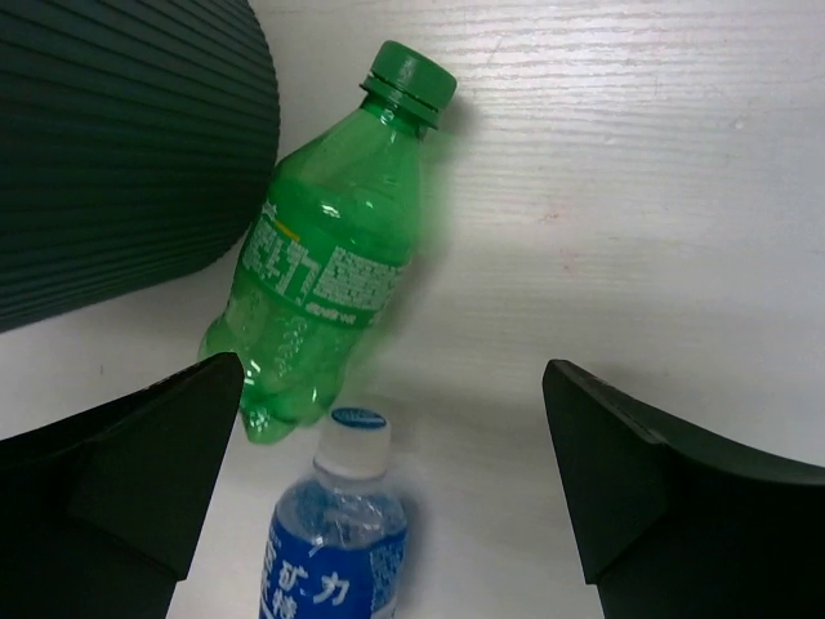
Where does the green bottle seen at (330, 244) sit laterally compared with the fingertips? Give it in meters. Left by 0.022 m.
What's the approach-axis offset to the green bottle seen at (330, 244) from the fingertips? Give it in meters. 0.046 m.
